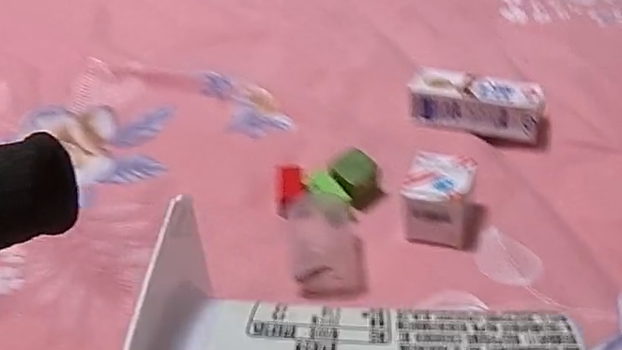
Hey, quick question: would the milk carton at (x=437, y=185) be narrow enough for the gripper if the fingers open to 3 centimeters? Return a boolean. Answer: False
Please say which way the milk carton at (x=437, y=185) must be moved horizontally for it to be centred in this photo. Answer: left
